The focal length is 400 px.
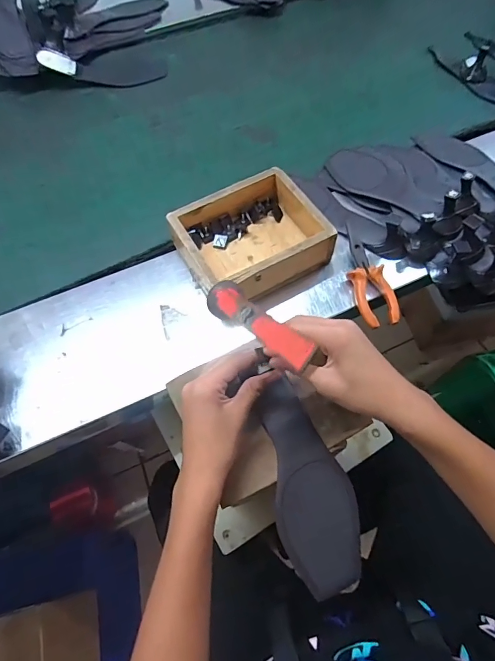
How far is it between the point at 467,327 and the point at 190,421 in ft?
4.090

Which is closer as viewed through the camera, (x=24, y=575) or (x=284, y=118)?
(x=284, y=118)

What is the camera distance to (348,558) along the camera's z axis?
0.387 metres

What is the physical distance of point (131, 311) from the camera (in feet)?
1.754

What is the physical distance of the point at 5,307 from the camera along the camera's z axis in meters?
0.610

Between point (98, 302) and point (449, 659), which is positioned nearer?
point (449, 659)

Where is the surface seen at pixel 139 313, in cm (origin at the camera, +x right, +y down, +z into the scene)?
(-14.5, -2.2, 53.2)

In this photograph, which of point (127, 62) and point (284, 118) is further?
point (127, 62)

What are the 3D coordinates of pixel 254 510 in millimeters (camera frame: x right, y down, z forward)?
(9, 239, 525)

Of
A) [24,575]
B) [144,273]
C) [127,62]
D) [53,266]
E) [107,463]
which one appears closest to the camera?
[144,273]

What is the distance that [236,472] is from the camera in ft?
1.350

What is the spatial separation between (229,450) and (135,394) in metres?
0.177

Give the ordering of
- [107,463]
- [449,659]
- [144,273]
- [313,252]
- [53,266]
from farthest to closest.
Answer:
[107,463], [53,266], [144,273], [313,252], [449,659]

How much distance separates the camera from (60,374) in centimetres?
49.3

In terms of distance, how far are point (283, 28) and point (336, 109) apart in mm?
346

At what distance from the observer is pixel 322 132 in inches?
27.29

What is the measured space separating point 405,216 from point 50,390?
529 mm

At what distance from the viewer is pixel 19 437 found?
1.518 feet

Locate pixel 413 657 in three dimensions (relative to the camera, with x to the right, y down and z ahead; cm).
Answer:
(14.1, 27.6, 33.6)

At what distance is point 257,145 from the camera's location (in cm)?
71.2

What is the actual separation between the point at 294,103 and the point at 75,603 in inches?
40.13

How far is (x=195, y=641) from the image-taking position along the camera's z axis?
0.327m

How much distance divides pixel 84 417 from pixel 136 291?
0.179 metres
